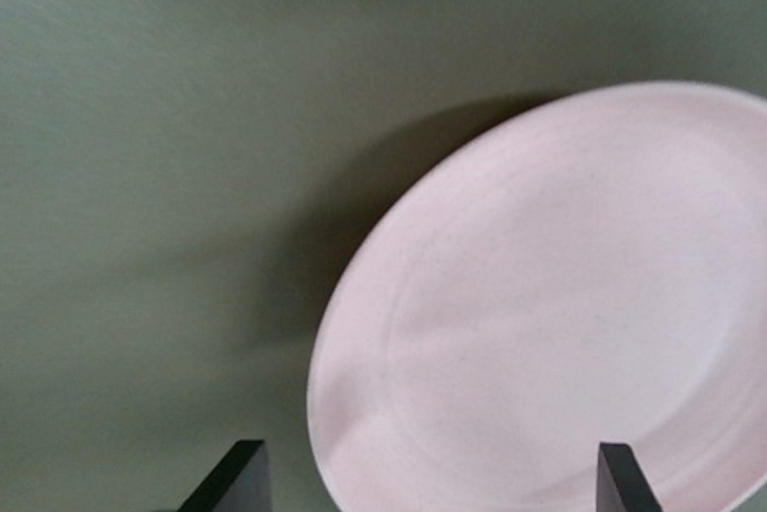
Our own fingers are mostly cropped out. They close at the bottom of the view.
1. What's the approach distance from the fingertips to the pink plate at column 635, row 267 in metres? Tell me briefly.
0.07 m or so.
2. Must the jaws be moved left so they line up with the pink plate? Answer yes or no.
no
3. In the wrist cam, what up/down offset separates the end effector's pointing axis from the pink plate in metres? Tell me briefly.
Just 0.05 m up.
